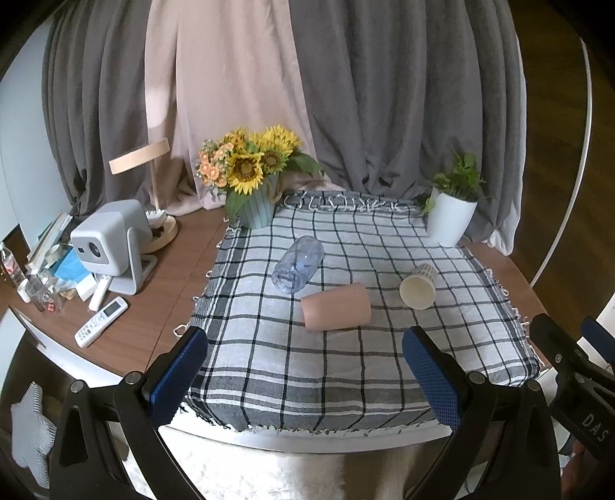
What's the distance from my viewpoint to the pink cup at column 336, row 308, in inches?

Around 14.4 in.

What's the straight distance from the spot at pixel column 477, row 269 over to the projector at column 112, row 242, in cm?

Around 87.3 cm.

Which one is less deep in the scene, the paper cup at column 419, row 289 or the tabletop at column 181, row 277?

The paper cup.

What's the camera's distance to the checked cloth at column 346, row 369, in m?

Around 0.338 m.

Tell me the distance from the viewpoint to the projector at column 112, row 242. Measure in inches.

Around 14.0 in.

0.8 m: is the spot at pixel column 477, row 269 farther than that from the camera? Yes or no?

No.

